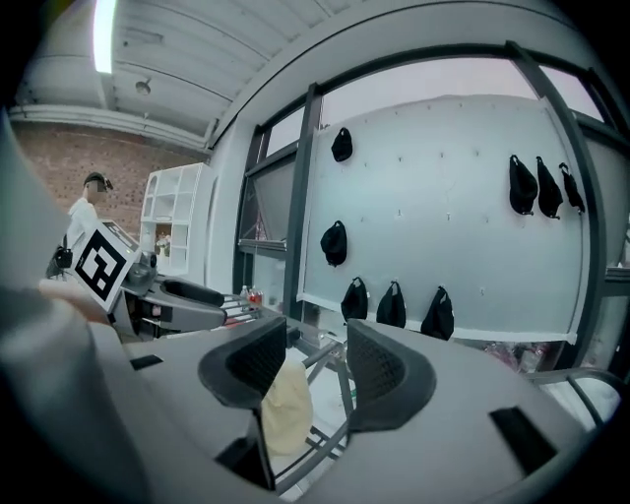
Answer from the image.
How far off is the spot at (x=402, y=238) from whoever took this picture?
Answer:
roughly 2.1 ft
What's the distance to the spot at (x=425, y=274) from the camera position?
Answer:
roughly 1.9 ft
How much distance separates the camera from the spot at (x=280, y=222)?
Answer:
roughly 4.2 ft
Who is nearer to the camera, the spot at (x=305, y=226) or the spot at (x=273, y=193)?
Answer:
the spot at (x=305, y=226)
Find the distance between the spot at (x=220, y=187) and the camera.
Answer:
roughly 4.4 ft
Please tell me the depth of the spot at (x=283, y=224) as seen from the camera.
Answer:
roughly 4.1 ft
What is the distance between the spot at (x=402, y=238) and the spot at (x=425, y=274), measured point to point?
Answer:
roughly 0.6 ft
